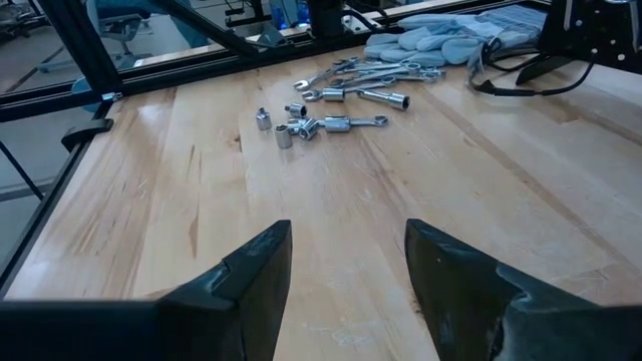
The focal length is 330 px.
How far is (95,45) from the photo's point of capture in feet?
1.50

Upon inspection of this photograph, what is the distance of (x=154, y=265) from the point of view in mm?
244

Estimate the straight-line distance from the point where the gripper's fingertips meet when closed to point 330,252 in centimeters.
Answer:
12.9

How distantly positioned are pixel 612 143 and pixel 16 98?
76.0cm

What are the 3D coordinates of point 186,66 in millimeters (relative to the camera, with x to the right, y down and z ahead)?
(-214, -180, 525)

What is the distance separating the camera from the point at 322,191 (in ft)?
0.93

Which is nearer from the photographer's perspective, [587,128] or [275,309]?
[275,309]

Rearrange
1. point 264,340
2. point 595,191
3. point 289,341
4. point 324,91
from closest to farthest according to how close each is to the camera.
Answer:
point 264,340, point 289,341, point 595,191, point 324,91

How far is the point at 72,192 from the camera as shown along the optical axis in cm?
32.8

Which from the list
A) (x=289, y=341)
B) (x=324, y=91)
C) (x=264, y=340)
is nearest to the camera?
(x=264, y=340)

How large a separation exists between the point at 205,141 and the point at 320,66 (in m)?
0.23

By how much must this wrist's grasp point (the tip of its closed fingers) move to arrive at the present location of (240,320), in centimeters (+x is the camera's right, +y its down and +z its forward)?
(-2.4, 0.6, -5.3)

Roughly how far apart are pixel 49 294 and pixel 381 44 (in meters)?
0.48

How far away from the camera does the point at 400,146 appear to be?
319 mm

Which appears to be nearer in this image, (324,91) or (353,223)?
(353,223)

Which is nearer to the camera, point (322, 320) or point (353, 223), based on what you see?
point (322, 320)

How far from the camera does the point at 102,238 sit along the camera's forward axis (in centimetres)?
27.2

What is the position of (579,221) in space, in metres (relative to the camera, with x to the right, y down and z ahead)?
(0.182, 0.030, 0.228)

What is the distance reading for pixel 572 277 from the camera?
0.20 metres

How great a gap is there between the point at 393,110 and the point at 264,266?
33.2 cm

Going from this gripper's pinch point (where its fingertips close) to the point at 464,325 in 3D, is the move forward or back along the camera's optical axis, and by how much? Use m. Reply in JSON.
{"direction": "back", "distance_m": 0.035}

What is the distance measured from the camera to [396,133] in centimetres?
33.7

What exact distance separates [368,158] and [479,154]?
100mm

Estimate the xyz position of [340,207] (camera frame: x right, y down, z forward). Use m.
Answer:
(0.018, 0.023, 0.267)

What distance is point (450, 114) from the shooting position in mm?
353

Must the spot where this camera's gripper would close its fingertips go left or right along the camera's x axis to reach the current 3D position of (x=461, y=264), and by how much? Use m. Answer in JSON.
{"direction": "right", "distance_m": 0.022}

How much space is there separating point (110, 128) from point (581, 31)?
570mm
